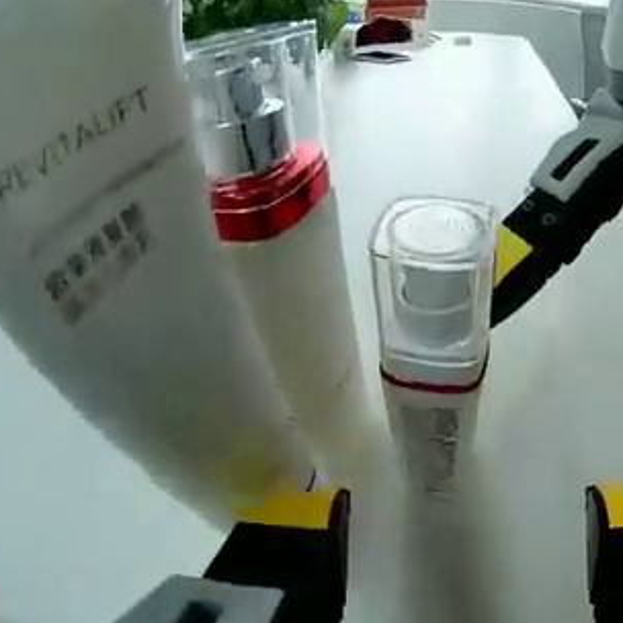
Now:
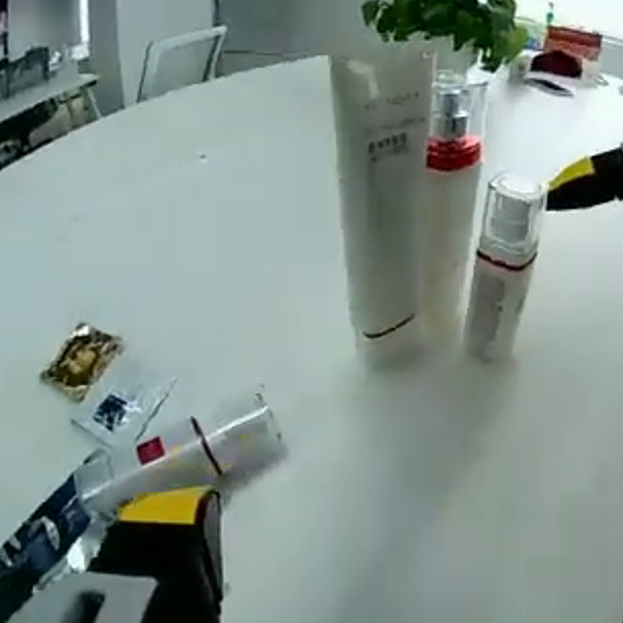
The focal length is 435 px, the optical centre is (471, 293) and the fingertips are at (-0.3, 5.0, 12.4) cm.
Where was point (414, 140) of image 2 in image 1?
[165, 208]
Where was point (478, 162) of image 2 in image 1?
[327, 193]
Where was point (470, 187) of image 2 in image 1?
[326, 244]
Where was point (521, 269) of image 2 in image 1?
[475, 386]
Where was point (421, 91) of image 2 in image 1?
[151, 81]
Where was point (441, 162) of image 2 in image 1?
[254, 224]
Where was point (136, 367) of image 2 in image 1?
out of view
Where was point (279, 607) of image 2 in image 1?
out of view
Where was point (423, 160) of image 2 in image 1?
[211, 232]
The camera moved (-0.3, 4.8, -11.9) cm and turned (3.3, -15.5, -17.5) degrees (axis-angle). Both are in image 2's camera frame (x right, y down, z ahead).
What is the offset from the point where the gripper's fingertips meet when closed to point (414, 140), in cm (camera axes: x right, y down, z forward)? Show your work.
Same point in image 1: (165, 208)
Lens distortion: too large to triangulate
Depth ≈ 19.7 cm
Right of the camera ≈ -2.7 cm
Down from the camera ≈ -7.3 cm
Offset = (right, down, depth) − fingertips = (-2.7, -7.3, 19.7) − (-0.3, 5.0, 12.4) = (-2.4, -12.3, 7.3) cm
Between the fingers? no
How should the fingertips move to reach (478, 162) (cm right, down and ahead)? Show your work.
Same point in image 1: (327, 193)
Lens distortion: small
Without the rotation = (327, 193) rotated by (-3.3, 15.5, 17.5) degrees = (479, 203)
Shift in y = 203 − 162 = 41 px
Pixels from centre = 203 − 293 = -90 px
Depth = (focal length × move down − pixels from centre × move ahead) ÷ shift = (435 × 4.8 − (-90) × (-11.9)) ÷ 41 = (2088 − 1071) ÷ 41 = 1017 ÷ 41 = 24.8 cm
Right of the camera ≈ 0.4 cm
Down from the camera ≈ -7.7 cm
Offset = (right, down, depth) − fingertips = (0.4, -7.7, 24.8) − (-0.3, 5.0, 12.4) = (0.7, -12.7, 12.4) cm
Between the fingers? no
